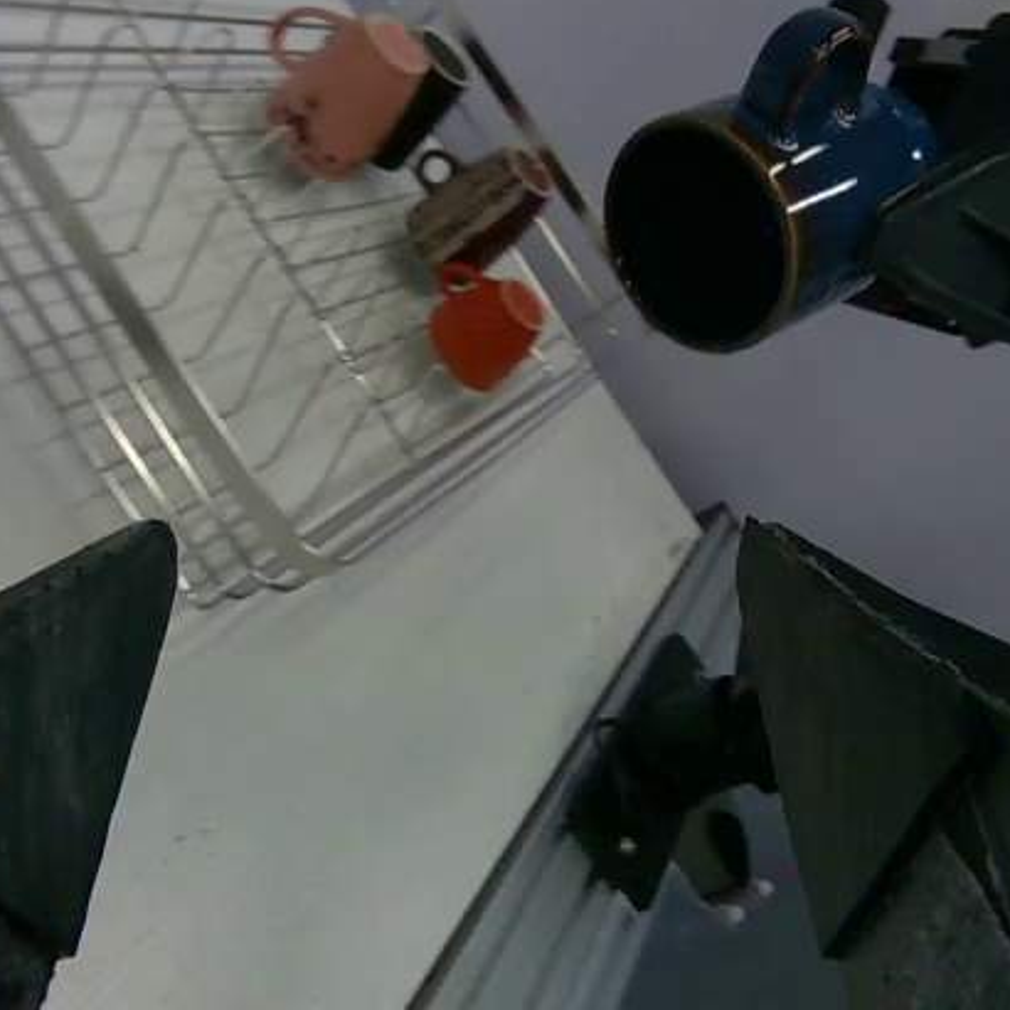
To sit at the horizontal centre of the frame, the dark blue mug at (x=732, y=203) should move left.
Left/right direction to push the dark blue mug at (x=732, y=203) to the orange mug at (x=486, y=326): left.
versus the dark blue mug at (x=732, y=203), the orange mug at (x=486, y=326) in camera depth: farther
